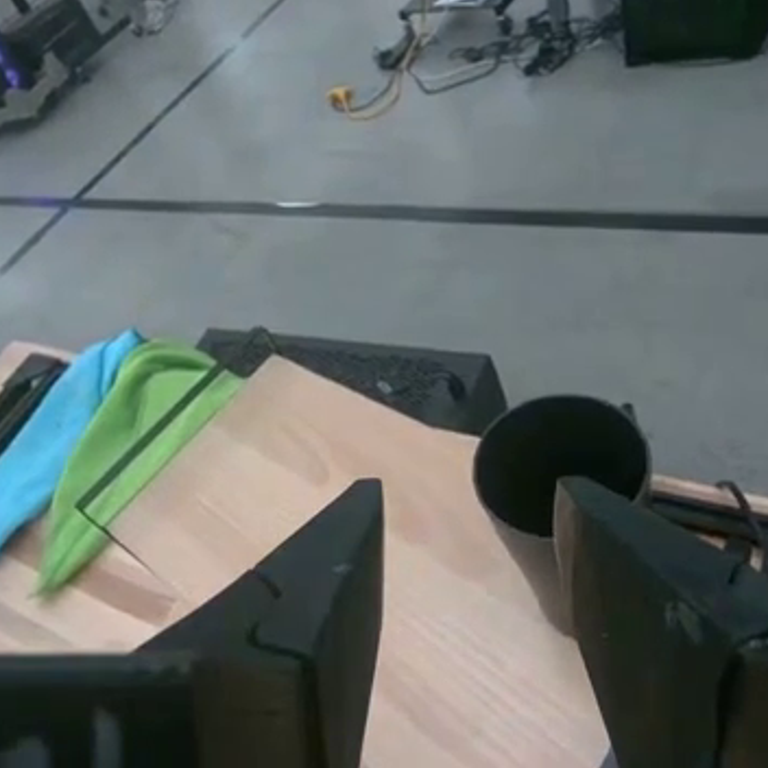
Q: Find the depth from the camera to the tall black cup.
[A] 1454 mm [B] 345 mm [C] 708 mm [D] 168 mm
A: B
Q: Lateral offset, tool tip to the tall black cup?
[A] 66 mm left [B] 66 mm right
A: B
